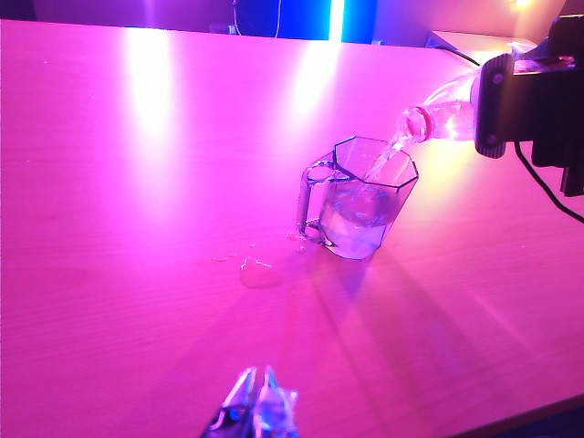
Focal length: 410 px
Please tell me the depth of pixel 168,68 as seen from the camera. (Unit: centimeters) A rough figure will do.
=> Depth: 68 centimeters.
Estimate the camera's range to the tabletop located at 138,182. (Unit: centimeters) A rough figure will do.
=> Its depth is about 45 centimeters.
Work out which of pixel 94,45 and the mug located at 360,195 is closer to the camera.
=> That's the mug located at 360,195.
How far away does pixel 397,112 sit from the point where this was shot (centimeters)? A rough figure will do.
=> Approximately 71 centimeters.
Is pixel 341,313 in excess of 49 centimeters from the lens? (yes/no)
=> no
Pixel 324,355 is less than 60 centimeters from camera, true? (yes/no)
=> yes
